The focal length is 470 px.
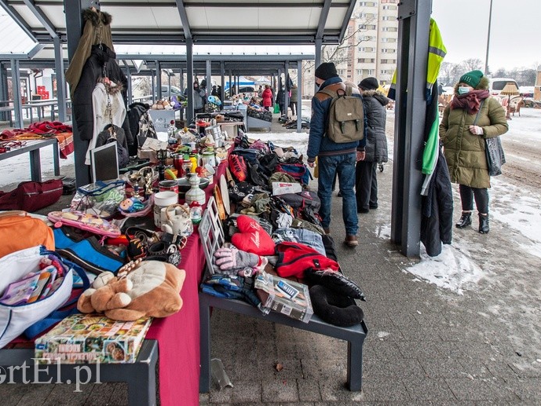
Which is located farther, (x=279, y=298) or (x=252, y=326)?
(x=252, y=326)

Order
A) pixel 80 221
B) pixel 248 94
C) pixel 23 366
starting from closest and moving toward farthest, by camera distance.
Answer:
1. pixel 23 366
2. pixel 80 221
3. pixel 248 94

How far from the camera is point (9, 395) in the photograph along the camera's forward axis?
9.15 feet

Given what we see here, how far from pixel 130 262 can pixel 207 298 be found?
61 centimetres

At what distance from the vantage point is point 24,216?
2349mm

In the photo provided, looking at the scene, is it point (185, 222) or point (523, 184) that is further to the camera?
point (523, 184)

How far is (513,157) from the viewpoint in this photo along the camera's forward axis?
13178mm

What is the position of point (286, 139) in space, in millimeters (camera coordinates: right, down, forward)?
(546, -2196, 16382)

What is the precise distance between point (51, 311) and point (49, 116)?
104ft

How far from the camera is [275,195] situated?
5.70m

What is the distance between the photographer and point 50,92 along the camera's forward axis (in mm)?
40320

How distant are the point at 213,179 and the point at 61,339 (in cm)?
288

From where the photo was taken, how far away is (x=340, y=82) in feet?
17.1

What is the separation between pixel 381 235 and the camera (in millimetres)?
6021

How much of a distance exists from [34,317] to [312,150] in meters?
3.89

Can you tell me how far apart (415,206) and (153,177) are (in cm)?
281

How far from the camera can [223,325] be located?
145 inches

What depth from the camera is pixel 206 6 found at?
937cm

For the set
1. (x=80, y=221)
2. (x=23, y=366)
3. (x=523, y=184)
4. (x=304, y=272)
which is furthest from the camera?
(x=523, y=184)

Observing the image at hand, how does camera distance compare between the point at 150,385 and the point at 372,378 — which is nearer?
the point at 150,385

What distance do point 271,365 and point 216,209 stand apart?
4.27ft

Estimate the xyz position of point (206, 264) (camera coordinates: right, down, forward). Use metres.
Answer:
(-0.41, 0.39, 3.06)

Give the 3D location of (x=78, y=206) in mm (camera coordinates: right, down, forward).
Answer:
(-1327, 27, 3316)
